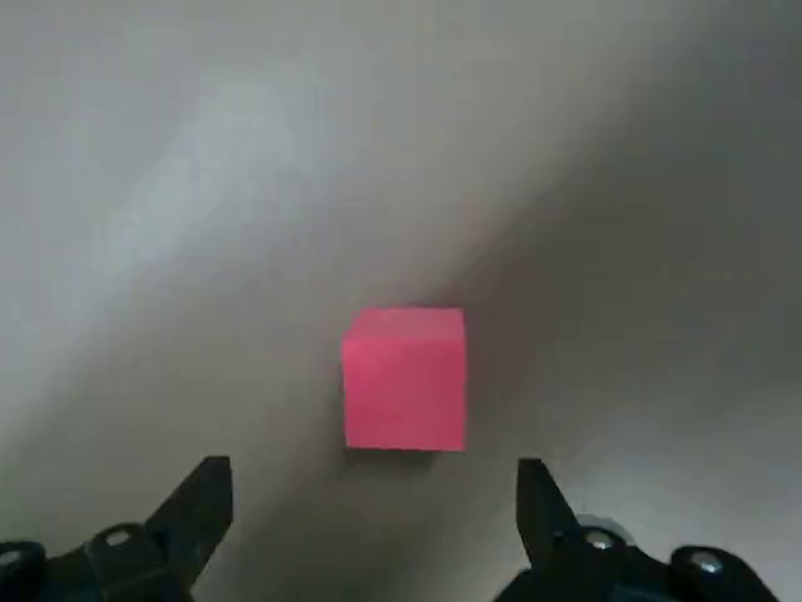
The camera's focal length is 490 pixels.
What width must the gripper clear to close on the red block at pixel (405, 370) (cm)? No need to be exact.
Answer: 6 cm.
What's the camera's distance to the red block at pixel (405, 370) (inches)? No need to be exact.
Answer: 9 in.
